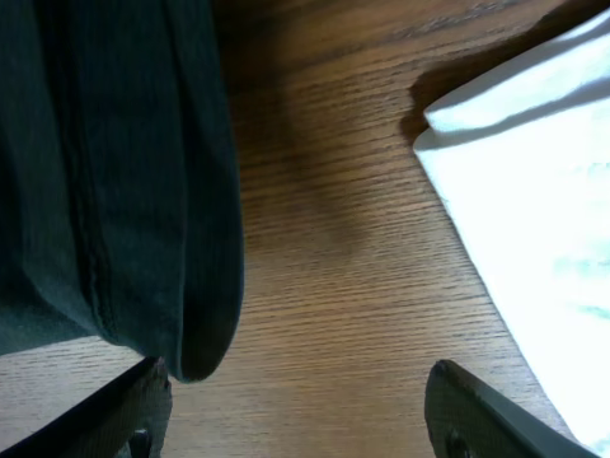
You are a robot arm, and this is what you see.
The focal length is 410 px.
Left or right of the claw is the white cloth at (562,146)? Right.
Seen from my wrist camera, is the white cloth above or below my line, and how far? Up 5.1cm.
